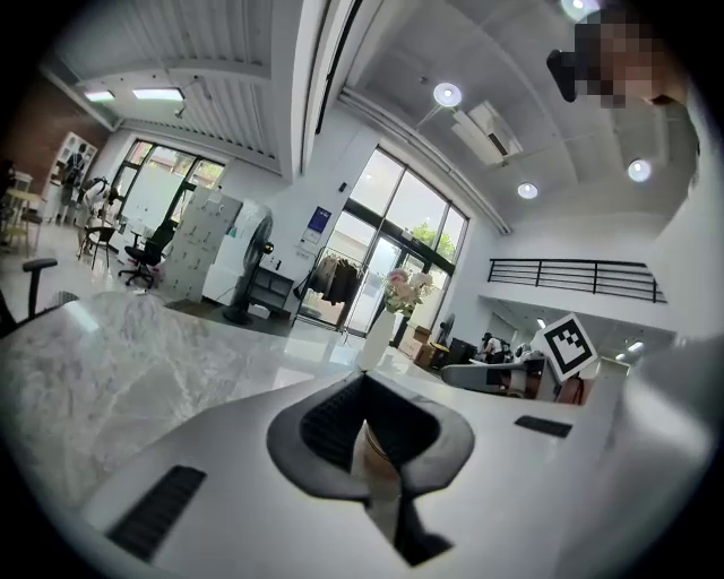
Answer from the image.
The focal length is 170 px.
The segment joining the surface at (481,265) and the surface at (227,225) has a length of 6.48 m.
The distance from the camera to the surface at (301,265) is 3.02 m.
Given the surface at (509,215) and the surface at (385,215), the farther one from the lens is the surface at (509,215).
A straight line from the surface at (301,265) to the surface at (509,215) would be 6.76 m long.
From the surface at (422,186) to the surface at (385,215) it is 1.61 m.
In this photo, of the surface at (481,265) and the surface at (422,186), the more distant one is the surface at (481,265).
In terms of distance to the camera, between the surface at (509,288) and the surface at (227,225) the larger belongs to the surface at (509,288).
